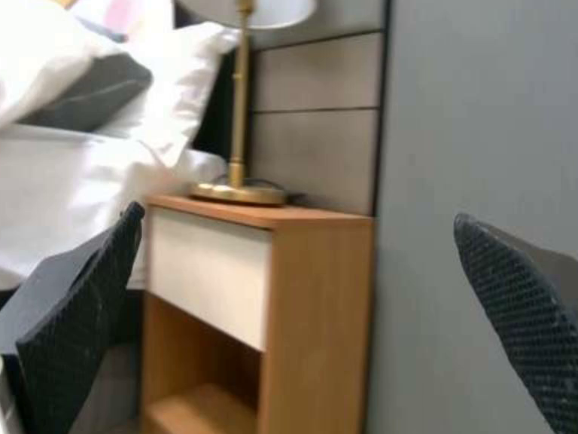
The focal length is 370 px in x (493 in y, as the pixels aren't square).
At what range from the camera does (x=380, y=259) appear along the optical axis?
2.850 ft

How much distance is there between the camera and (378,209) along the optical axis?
87.3cm

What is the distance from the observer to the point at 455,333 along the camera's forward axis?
777 millimetres

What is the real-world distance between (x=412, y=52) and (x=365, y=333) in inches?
19.10

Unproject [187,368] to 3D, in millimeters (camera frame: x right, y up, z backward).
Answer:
(-261, -292, -933)

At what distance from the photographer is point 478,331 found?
75.5 cm

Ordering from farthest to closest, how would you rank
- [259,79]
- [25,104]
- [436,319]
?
[259,79], [436,319], [25,104]

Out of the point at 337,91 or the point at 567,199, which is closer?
the point at 567,199

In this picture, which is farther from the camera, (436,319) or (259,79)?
(259,79)

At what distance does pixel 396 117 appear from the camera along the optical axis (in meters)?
0.853

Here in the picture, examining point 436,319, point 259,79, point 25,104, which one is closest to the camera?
point 25,104

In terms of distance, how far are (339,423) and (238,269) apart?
14.15 inches

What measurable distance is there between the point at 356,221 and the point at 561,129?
38.7 centimetres

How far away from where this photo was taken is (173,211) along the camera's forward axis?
29.92 inches

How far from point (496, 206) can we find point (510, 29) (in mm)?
258

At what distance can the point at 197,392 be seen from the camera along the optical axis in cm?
94.6

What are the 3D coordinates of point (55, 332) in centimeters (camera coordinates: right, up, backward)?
(-5.3, -2.0, -8.1)

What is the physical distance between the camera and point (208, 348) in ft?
3.226

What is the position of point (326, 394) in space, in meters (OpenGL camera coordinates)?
(0.074, -0.264, -0.731)

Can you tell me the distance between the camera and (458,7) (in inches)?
31.01

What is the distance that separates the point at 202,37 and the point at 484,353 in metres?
0.878

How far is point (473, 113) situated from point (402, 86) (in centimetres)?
15.7
